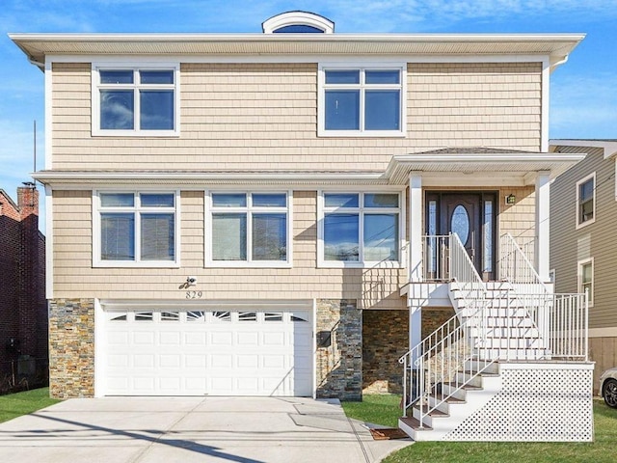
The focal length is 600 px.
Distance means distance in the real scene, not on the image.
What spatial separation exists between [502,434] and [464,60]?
7.23m

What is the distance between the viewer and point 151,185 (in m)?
11.6

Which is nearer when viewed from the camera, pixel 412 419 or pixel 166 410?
pixel 412 419

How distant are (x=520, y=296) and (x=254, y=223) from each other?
5.37 metres

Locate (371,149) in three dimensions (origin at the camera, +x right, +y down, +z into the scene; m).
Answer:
(1.23, -1.59, 11.73)

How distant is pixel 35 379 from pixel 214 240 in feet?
25.9

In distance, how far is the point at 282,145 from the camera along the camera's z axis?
11766mm

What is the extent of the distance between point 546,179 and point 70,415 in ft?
29.5

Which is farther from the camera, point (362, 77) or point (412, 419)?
point (362, 77)

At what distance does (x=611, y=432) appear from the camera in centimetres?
827

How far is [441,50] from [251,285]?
19.2ft

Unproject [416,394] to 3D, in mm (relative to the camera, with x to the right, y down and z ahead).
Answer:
(1791, 2698, 9906)

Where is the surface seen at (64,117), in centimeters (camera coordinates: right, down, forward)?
(-478, -223, 1173)

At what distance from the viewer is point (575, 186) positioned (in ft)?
53.3

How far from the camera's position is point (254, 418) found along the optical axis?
9.29 metres

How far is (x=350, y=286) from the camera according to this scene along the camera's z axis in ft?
38.2

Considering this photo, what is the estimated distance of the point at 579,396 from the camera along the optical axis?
7.69 meters

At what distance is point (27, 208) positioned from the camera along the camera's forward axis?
16.1 meters

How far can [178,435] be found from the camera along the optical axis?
8.05m

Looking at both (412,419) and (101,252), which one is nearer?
(412,419)

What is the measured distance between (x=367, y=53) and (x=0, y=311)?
1072cm
